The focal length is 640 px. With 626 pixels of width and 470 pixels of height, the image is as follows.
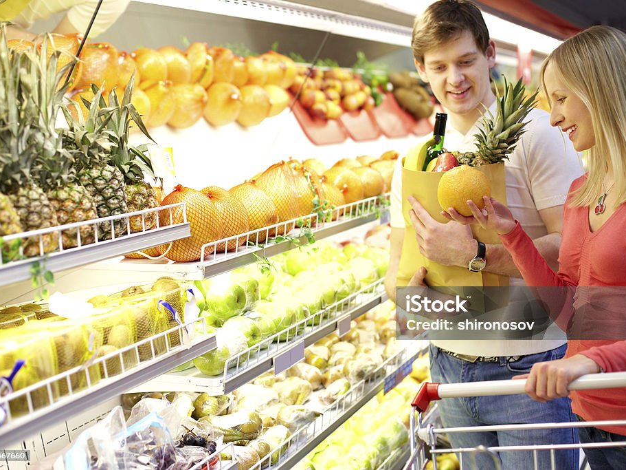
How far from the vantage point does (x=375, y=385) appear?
3.07 m

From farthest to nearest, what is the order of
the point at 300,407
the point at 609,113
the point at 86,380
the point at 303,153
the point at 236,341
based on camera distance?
1. the point at 303,153
2. the point at 300,407
3. the point at 236,341
4. the point at 609,113
5. the point at 86,380

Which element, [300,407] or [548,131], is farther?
[300,407]

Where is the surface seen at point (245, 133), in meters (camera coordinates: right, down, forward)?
(-0.34, -0.52, 3.27)

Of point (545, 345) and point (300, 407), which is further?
point (300, 407)

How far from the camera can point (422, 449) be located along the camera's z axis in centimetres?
169

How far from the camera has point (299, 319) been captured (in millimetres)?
2572

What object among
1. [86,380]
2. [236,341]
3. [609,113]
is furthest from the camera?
[236,341]

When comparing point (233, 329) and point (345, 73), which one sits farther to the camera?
point (345, 73)

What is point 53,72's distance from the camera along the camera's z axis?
1.49 metres

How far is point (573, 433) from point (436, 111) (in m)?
3.16

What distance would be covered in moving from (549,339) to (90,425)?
167 cm

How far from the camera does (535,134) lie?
2.19m

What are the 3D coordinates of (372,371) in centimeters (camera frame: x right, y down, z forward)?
(29, 67, 313)

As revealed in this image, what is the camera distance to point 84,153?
1.61 meters

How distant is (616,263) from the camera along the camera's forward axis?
174 centimetres

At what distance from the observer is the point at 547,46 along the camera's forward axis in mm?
4445

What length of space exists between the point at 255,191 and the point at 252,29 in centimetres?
99

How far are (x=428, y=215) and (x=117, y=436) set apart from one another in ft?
3.71

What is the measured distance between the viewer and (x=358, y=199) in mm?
3039

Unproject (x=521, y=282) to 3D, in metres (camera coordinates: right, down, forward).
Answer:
(0.72, 0.16, 2.20)

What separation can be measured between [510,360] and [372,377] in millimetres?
1038

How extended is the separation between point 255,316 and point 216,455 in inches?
21.4
